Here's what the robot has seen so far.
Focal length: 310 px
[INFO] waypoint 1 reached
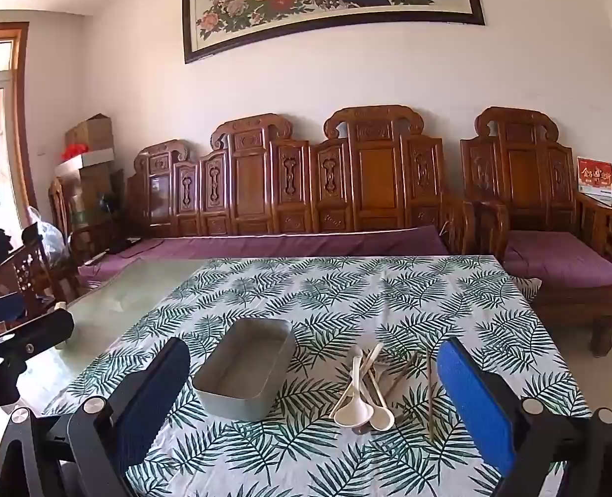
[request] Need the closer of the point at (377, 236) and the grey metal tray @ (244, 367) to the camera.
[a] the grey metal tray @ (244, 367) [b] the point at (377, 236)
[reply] a
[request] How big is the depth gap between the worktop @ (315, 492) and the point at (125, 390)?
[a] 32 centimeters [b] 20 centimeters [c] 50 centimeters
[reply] b
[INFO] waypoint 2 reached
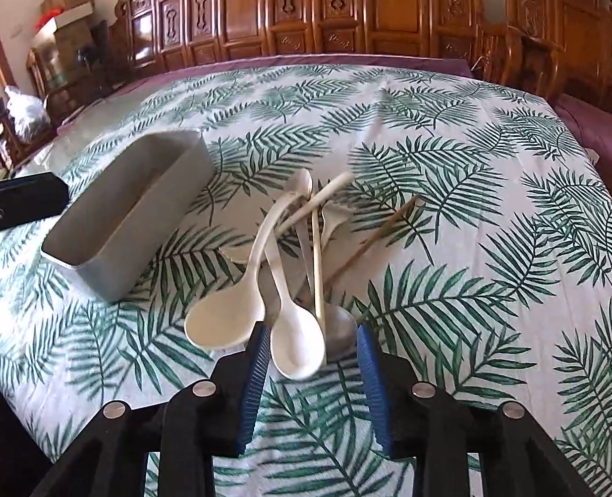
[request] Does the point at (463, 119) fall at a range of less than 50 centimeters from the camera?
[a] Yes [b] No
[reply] a
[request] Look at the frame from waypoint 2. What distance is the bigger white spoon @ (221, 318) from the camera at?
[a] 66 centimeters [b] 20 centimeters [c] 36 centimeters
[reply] b
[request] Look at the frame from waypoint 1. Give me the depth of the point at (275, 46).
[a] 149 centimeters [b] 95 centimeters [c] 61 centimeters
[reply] a
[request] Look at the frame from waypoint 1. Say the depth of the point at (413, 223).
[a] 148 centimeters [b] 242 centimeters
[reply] a
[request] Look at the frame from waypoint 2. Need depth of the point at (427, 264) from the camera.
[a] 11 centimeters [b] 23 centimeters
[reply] b
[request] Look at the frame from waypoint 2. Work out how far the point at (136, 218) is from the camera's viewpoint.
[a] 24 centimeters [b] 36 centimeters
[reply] a
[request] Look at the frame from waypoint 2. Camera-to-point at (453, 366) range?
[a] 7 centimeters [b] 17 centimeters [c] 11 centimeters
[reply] b
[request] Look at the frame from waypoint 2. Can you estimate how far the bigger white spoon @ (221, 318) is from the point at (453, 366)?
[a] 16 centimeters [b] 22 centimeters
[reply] a
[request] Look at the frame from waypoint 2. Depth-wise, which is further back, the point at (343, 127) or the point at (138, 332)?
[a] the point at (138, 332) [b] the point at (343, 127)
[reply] b
